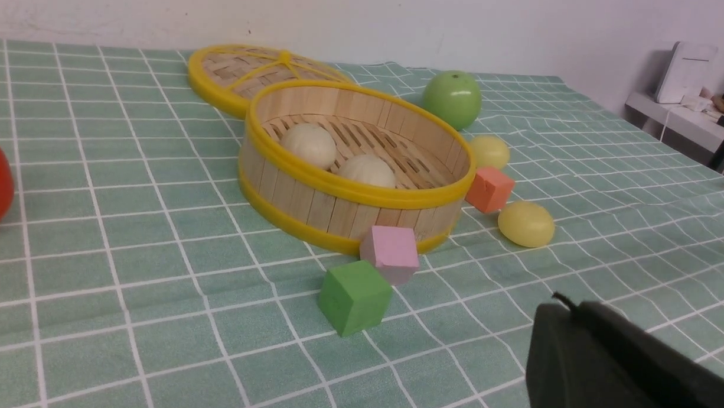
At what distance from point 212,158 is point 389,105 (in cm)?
20.4

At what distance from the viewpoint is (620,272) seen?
525mm

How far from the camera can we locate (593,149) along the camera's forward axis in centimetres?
82.2

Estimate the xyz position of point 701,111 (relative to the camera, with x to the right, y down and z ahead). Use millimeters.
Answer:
(808, -220, 1277)

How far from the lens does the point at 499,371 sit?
0.370 m

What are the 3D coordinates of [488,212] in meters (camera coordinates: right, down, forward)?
(0.133, 0.009, 0.561)

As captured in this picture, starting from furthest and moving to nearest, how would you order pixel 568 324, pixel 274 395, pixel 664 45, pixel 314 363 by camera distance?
pixel 664 45, pixel 314 363, pixel 274 395, pixel 568 324

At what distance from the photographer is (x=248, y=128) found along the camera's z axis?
1.496ft

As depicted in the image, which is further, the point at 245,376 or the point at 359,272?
the point at 359,272

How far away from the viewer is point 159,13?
2.251 ft

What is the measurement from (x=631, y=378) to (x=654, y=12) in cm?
127.7

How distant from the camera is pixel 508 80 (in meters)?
1.033

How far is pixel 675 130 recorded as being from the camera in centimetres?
120.1

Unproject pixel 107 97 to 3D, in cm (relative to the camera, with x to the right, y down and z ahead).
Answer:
(-26.5, -11.0, 55.9)

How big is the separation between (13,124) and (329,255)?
0.997 feet

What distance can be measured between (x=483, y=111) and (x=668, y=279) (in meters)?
0.393

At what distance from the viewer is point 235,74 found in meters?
0.637

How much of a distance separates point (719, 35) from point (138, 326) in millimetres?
1490

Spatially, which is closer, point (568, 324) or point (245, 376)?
point (568, 324)

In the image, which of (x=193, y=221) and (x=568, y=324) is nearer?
(x=568, y=324)

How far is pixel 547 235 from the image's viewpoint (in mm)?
512

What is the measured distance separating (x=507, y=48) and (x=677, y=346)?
69.7cm

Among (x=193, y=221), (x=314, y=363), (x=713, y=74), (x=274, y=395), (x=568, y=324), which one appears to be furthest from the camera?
(x=713, y=74)
